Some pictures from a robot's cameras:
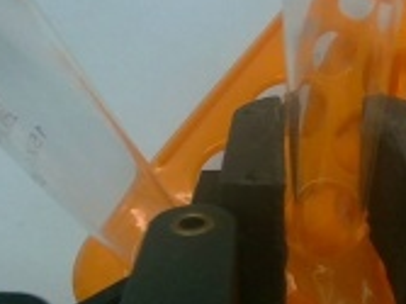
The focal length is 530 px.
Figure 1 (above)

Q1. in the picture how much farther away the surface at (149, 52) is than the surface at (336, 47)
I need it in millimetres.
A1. 158 mm

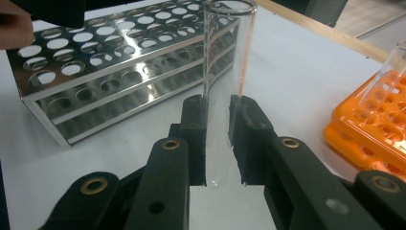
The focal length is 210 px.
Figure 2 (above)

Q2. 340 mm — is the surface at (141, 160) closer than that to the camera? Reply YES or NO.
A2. YES

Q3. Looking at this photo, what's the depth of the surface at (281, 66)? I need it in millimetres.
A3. 317 mm

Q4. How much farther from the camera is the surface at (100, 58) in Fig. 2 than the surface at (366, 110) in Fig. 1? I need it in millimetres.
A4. 112 mm

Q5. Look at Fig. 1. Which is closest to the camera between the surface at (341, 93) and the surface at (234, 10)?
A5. The surface at (341, 93)

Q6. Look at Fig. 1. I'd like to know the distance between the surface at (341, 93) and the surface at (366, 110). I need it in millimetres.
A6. 5 mm

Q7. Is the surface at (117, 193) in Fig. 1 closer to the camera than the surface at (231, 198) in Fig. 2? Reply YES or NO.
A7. YES

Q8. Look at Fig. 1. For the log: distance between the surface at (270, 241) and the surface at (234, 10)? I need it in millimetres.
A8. 170 mm

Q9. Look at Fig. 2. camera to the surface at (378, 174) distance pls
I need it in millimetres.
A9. 61 mm

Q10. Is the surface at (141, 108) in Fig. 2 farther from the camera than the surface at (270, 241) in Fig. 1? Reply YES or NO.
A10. YES

